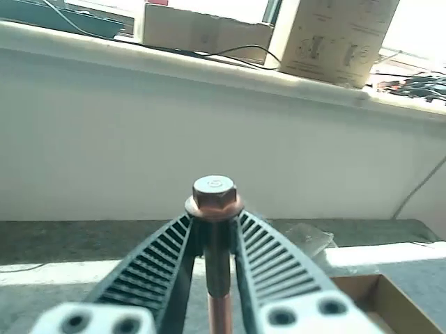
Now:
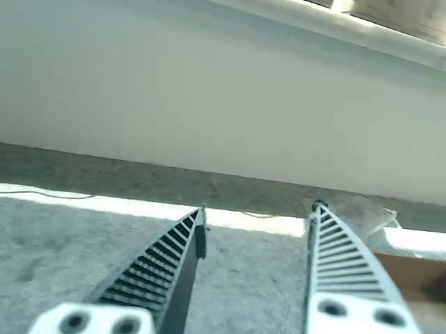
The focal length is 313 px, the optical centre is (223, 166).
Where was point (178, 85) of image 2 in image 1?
[119, 145]
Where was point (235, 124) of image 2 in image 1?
[179, 172]
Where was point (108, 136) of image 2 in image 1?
[55, 200]
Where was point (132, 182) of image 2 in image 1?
[83, 243]
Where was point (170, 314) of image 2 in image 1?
on the gripper
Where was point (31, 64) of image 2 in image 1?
out of view
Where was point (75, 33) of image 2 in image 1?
[13, 110]
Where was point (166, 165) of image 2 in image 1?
[117, 220]
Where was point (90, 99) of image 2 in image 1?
[33, 168]
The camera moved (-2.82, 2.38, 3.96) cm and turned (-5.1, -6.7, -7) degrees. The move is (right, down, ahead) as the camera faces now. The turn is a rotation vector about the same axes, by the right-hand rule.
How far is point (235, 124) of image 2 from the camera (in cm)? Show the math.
In image 1: (179, 172)
Lens distortion: small
With the camera's turn undone = (179, 172) rotated by (5.1, 6.7, 7) degrees = (217, 141)
Disparity in x = 217 - 235 = -18 px
Pixels from centre = 217 - 223 = -6 px
Depth = (focal length · move right - pixels from centre · move ahead) / disparity = (313 · (-2.82) - (-6) · 3.96) / (-18) = (-882.66 - (-23.76)) / (-18) = -858.9 / (-18) = 47.7 cm
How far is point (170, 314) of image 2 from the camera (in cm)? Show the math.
In image 1: it moves with the camera, so can't triangulate
Depth ≈ 8.4 cm
